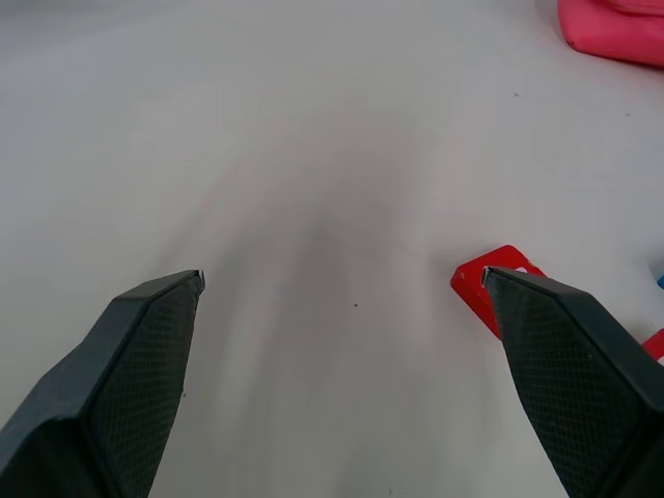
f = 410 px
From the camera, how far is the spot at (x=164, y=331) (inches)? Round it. Approx. 3 in
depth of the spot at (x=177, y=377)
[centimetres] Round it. Approx. 8 cm
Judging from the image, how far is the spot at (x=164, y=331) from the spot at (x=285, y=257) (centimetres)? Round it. Approx. 8 cm
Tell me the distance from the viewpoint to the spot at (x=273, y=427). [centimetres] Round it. Approx. 11 cm
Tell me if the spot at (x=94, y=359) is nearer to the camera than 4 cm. No
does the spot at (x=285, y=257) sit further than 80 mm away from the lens Yes
